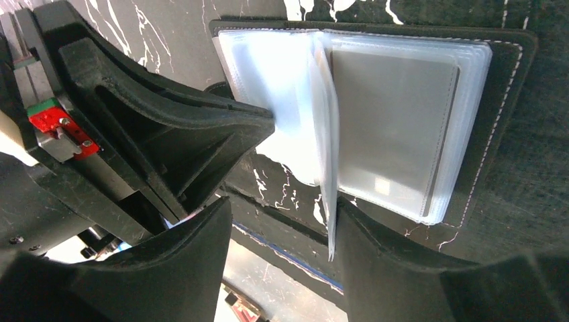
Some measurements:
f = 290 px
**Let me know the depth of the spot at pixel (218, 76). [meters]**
0.210 meters

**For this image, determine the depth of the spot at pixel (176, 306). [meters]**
0.074 meters

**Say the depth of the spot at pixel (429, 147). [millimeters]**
127 millimeters

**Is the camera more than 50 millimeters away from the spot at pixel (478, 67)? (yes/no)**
Yes

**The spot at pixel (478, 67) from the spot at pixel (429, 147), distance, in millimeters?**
39 millimeters

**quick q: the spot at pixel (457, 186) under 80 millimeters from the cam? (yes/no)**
No

